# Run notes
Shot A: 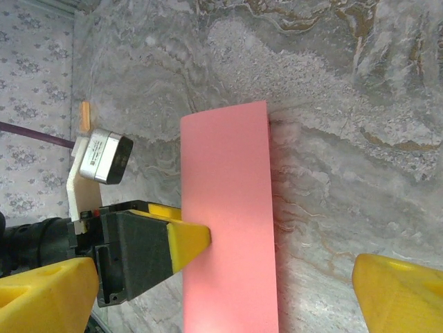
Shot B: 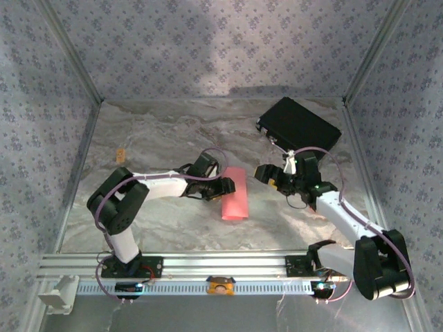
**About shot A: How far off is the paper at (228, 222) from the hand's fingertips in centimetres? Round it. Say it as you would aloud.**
eleven centimetres

